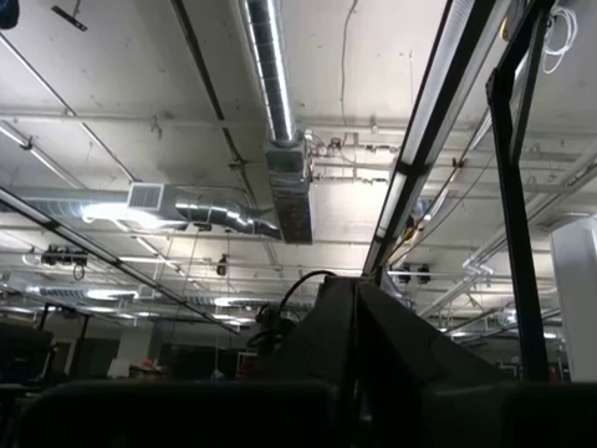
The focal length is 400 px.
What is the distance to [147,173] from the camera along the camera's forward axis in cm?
352.0

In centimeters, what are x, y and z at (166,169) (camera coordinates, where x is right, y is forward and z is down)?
(-110.8, 344.0, -45.3)

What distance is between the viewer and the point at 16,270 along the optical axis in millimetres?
5137

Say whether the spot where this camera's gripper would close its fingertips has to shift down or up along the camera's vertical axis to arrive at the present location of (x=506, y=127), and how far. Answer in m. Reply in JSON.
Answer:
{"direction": "up", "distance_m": 0.238}

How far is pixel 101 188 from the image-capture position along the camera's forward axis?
3.793 metres

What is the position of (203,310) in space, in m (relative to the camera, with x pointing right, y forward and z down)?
(-1.202, 5.164, 1.098)

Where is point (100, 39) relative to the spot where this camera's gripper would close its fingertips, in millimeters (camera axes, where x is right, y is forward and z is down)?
(-1118, 2182, -1049)

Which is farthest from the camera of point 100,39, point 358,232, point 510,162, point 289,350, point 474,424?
point 358,232

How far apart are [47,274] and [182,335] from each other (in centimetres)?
185.6

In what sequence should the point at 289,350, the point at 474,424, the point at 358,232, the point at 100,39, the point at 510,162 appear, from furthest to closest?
the point at 358,232 > the point at 100,39 > the point at 510,162 > the point at 289,350 > the point at 474,424

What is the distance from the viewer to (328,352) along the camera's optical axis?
6.6cm

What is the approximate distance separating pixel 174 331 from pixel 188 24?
12.563 feet

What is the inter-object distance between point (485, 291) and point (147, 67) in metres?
4.378

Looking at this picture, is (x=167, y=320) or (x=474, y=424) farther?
(x=167, y=320)

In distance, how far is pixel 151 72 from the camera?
8.179 feet

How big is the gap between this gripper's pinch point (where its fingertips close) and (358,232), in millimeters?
3960

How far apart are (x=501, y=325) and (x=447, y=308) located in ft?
2.164

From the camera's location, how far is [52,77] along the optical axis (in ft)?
8.531

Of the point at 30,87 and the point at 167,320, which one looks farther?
the point at 167,320

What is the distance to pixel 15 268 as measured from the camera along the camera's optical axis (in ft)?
16.832

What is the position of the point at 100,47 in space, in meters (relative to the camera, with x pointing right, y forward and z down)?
(-1.129, 2.347, -1.004)

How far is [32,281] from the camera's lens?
509.2cm

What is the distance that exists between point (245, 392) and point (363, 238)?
419.1cm

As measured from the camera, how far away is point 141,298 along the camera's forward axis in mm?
5146

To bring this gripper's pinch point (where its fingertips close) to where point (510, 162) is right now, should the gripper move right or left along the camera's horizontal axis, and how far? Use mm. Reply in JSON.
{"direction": "right", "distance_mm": 442}

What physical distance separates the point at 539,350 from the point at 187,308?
16.134 ft

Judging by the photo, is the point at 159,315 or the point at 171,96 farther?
the point at 159,315
